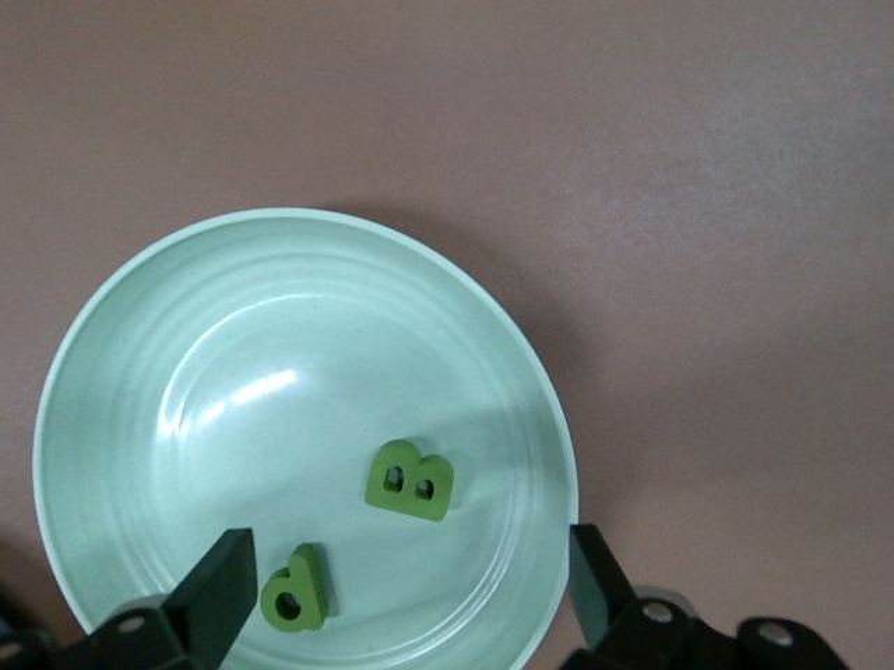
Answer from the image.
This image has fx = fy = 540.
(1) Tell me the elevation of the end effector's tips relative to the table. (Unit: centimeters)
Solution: 4.6 centimetres
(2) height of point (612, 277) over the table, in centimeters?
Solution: 0.0 centimetres
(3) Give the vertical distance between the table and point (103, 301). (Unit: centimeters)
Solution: 2.7 centimetres
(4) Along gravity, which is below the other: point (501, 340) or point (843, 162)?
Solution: point (843, 162)
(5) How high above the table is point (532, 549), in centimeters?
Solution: 1.8 centimetres
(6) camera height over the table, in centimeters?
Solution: 20.1 centimetres
